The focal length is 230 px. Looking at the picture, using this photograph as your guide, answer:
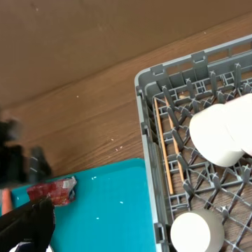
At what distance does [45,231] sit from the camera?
94 millimetres

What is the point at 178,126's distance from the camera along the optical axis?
0.510 meters

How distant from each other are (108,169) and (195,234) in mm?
282

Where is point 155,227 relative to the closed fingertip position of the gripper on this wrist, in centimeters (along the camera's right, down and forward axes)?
(3.2, 12.5, 25.8)

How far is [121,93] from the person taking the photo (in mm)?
655

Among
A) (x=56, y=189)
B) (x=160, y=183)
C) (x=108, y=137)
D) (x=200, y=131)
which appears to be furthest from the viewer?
(x=108, y=137)

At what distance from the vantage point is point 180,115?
0.533 metres

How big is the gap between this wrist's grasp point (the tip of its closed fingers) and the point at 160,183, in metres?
0.337

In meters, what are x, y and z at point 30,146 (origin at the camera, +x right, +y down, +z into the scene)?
(-0.269, 0.059, 0.702)

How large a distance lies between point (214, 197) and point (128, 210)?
18.2 centimetres

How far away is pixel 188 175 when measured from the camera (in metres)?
0.457

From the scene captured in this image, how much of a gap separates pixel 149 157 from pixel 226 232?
0.195m

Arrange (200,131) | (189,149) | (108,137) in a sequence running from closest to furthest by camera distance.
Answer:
1. (200,131)
2. (189,149)
3. (108,137)

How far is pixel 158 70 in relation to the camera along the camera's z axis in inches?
20.16

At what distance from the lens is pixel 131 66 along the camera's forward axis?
69.1cm

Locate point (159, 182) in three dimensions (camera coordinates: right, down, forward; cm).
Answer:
(6.2, 10.5, 41.6)

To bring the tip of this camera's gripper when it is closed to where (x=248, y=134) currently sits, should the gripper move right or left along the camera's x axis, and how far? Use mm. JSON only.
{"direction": "right", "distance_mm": 182}

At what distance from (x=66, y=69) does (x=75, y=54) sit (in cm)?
6.6

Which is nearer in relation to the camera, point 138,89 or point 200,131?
point 200,131

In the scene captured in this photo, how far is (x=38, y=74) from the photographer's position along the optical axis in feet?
2.371

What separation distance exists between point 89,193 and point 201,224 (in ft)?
0.996

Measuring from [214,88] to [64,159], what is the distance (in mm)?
420

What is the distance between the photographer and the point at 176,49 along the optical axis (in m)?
0.647

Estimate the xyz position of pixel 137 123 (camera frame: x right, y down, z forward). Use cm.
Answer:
(3.1, -0.6, 58.4)

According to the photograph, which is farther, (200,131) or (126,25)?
(126,25)

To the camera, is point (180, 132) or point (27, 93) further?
point (27, 93)

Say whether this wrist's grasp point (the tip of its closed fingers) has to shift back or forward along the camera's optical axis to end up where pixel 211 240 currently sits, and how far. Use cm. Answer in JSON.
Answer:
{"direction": "forward", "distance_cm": 20.8}
